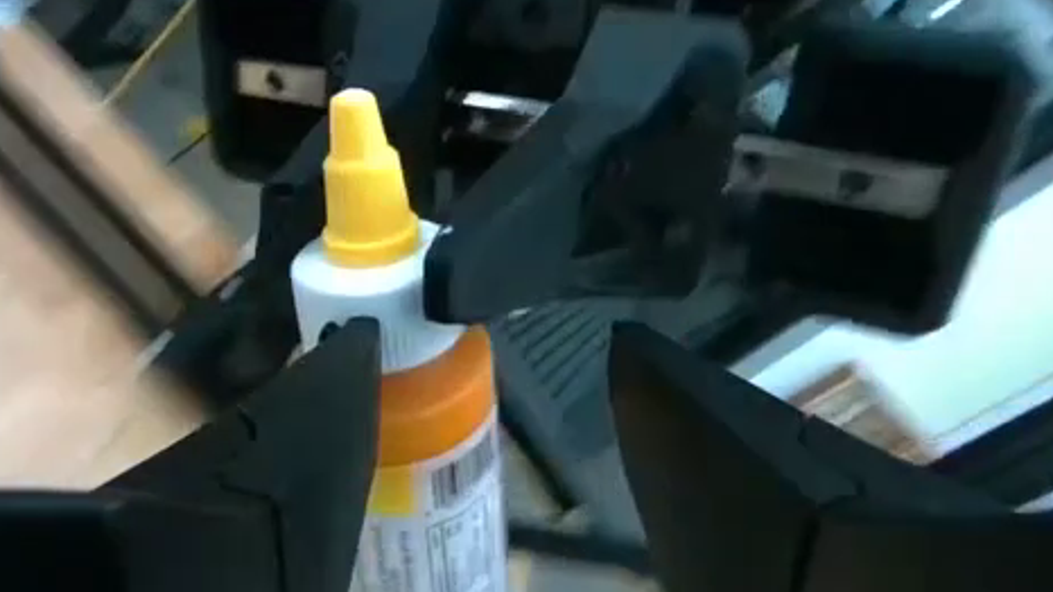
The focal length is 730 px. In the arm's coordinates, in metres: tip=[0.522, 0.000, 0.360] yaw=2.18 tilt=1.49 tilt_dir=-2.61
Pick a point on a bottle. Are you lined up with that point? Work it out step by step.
Bottle: at (430, 575)
Spot straight below the gripper: (423, 403)
Error right in the picture ≈ 0.028 m
Error up in the picture ≈ 0.000 m
Picture right, in the arm's axes = (cos(yaw), sin(yaw)) = (cos(2.18), sin(2.18)) = (-0.572, 0.820)
Picture up, in the arm's axes = (-sin(yaw), cos(yaw)) = (-0.820, -0.572)
Move = error right × picture right + error up × picture up = 0.028 × (-0.572, 0.820) + 0.000 × (-0.820, -0.572) = (-0.016, 0.023) m
New position = tip + move = (0.522, 0.000) + (-0.016, 0.023) = (0.506, 0.023) m
Distance to move = √((-0.016)² + 0.023²) = 0.028 m
Lined up (within 0.02 m)? 0.028 ≥ 0.02, so no
